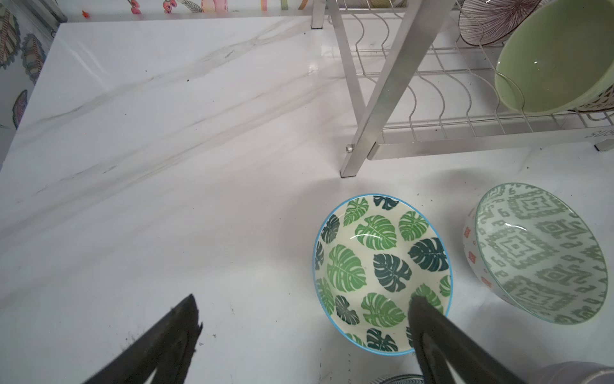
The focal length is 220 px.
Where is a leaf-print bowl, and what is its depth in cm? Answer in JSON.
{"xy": [380, 255], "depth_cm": 23.5}
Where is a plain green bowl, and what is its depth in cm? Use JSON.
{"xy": [557, 55], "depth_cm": 25.6}
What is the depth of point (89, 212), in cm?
24.5
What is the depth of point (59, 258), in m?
0.227
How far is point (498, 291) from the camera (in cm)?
19.2
